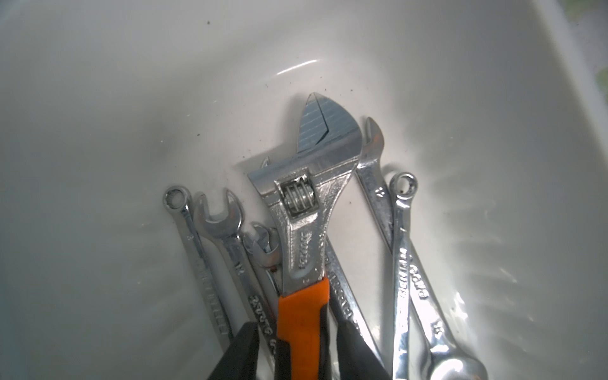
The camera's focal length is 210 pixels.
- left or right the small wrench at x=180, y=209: left
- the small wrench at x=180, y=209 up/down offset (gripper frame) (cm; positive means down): -3.3
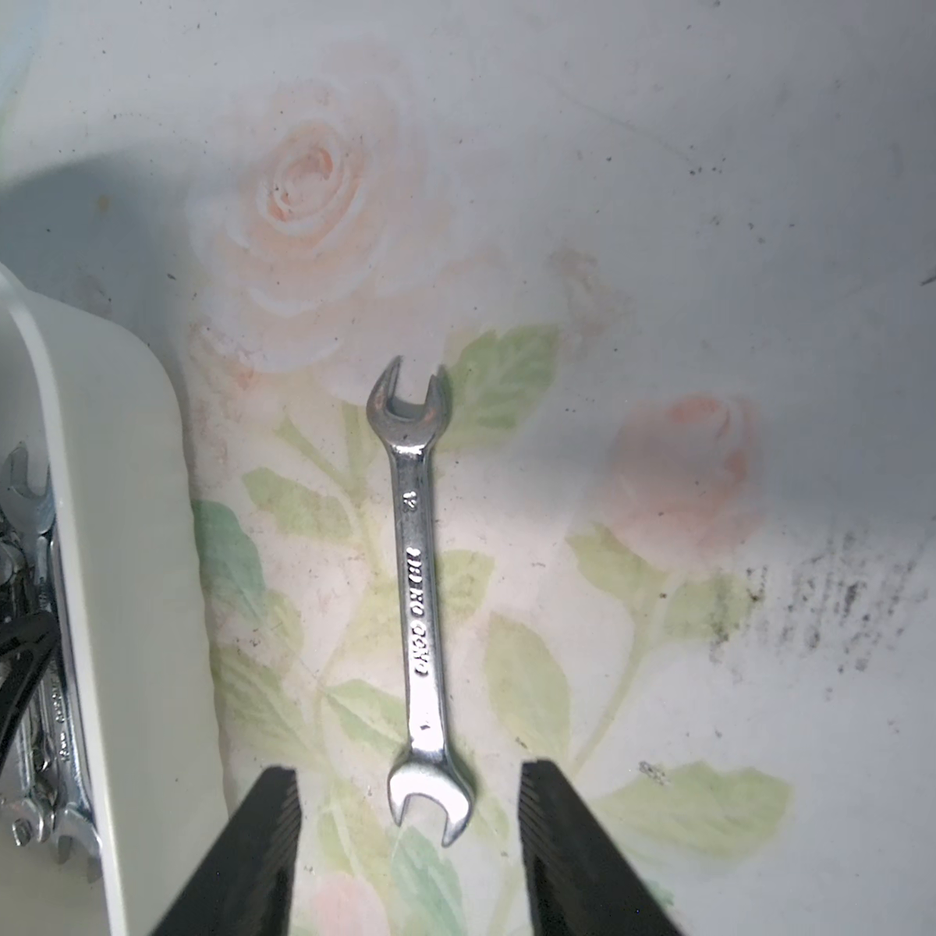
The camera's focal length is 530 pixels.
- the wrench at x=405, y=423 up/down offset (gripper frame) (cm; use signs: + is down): -2.6
